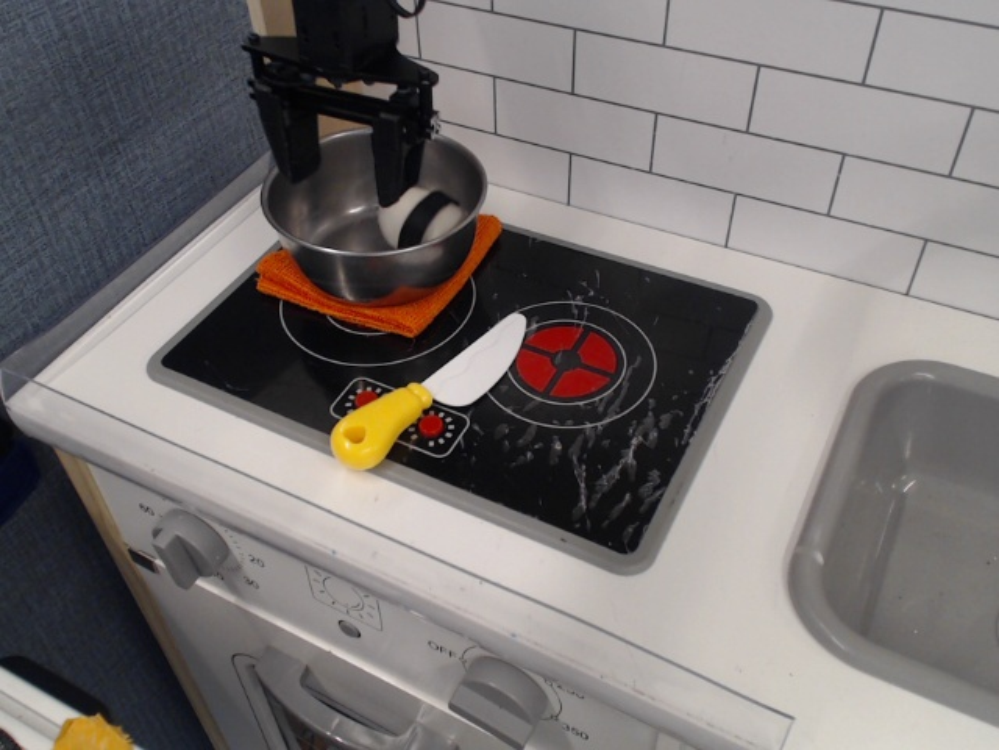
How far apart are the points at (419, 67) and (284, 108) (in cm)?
7.3
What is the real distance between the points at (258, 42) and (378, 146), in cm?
7.9
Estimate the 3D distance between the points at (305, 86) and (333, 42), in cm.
4.3
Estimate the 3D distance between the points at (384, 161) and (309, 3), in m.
0.07
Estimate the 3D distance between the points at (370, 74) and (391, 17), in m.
0.04
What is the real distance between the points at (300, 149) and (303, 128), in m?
0.01
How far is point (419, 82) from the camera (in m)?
0.42
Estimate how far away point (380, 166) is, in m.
0.45
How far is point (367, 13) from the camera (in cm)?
42.7
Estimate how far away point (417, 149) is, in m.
0.46
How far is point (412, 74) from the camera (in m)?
0.43
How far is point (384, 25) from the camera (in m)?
0.44
